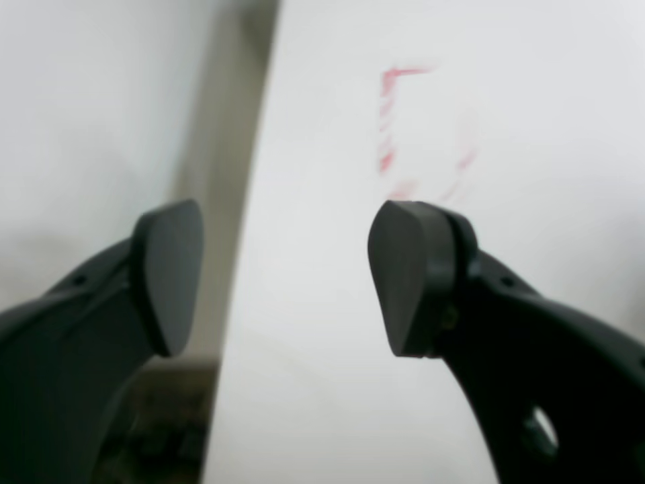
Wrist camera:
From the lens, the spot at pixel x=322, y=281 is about 34 cm away.
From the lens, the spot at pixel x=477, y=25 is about 37 cm away.
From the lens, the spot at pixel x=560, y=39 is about 34 cm away.
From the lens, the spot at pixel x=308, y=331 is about 33 cm away.
